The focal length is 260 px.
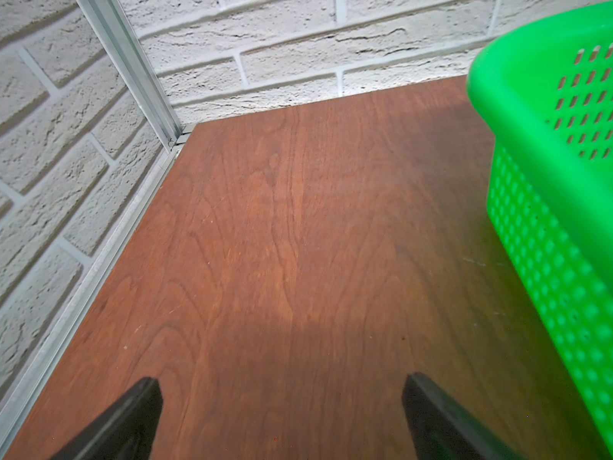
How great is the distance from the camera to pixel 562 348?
13.7 cm

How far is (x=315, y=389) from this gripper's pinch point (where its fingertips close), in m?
0.067

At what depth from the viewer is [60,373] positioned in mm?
184

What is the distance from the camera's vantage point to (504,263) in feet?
0.587

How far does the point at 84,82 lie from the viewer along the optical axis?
288 millimetres

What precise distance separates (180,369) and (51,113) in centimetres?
28.8

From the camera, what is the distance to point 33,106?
23.7 centimetres

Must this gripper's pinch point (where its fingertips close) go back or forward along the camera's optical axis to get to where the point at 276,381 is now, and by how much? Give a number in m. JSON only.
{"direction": "forward", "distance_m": 0.061}

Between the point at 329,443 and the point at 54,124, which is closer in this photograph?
the point at 329,443

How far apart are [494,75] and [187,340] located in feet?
0.784

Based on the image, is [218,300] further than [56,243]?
No

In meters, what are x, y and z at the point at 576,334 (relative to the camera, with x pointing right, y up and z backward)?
(0.121, -0.044, -0.126)

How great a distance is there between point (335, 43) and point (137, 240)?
0.343 metres

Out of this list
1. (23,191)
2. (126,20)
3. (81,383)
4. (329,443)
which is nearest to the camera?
(329,443)

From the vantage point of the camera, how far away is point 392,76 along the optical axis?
14.91 inches

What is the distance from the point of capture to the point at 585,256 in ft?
0.299

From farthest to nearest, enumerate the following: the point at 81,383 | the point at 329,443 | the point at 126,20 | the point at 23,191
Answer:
the point at 126,20 > the point at 23,191 > the point at 81,383 > the point at 329,443

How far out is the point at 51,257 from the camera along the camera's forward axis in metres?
0.245

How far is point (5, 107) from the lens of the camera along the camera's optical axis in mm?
213

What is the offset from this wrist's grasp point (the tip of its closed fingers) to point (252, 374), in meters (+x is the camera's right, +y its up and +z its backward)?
(-0.027, -0.034, -0.065)

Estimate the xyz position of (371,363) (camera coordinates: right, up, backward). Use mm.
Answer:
(37, -74, -153)

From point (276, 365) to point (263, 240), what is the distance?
100 mm

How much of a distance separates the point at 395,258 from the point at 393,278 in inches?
0.63

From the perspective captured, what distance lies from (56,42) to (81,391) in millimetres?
332

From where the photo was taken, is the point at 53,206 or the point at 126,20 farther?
the point at 126,20

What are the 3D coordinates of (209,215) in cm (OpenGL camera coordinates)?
(-10.3, 1.4, -26.4)

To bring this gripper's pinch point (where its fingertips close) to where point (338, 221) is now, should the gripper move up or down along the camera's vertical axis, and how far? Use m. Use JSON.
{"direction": "up", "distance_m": 0.059}
